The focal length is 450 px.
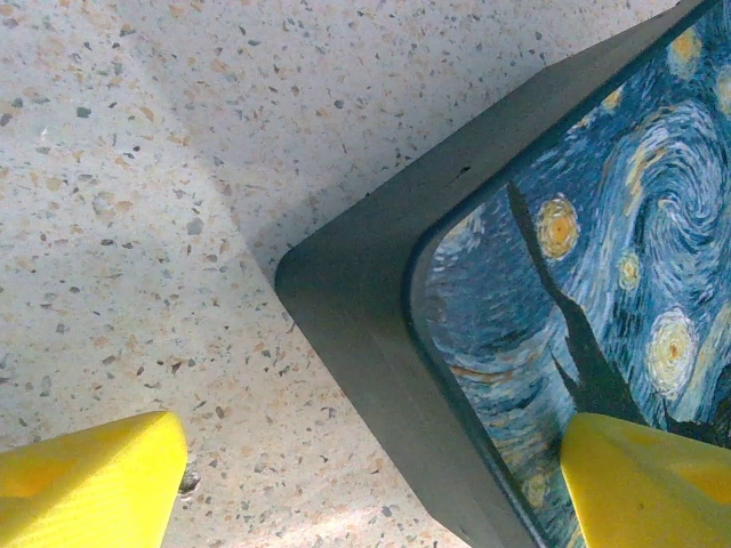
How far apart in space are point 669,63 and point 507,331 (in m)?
0.084

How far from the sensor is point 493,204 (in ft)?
0.267

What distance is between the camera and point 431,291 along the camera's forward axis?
74 millimetres

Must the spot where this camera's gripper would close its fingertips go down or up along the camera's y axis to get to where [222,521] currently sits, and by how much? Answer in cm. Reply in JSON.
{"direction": "down", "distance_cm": 3.9}

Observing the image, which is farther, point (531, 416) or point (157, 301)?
point (157, 301)

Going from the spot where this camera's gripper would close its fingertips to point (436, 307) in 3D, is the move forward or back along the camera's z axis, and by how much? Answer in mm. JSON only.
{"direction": "back", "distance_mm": 18}

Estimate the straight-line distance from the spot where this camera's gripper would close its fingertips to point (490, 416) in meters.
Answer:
0.026

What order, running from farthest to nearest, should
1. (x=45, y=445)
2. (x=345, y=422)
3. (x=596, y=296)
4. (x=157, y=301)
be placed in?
1. (x=345, y=422)
2. (x=157, y=301)
3. (x=596, y=296)
4. (x=45, y=445)

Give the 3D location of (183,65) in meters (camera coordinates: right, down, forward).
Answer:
(-0.051, -0.058, 0.124)

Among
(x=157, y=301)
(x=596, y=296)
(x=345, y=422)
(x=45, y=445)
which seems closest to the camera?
(x=45, y=445)

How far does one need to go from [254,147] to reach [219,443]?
0.089 m

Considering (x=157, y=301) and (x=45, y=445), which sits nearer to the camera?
(x=45, y=445)

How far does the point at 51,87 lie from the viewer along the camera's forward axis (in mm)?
109

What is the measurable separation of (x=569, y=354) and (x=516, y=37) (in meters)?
0.155

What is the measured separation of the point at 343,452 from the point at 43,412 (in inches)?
3.43

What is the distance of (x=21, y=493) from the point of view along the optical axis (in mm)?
69

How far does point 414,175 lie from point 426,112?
46 millimetres

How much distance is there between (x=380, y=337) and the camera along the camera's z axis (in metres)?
0.086

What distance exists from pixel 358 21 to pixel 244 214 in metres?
0.079

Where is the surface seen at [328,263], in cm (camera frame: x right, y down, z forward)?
(-0.9, -0.2, 10.2)

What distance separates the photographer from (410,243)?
0.248 ft

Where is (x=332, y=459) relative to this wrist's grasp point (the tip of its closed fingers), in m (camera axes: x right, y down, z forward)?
(-0.012, 0.028, 0.055)

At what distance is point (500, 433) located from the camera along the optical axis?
3.28 inches

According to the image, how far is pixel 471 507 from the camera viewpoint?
0.109 m

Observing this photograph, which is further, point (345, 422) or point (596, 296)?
point (345, 422)

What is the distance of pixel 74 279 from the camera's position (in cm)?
11.2

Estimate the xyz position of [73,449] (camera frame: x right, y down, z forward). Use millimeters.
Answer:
(-48, 29, 73)
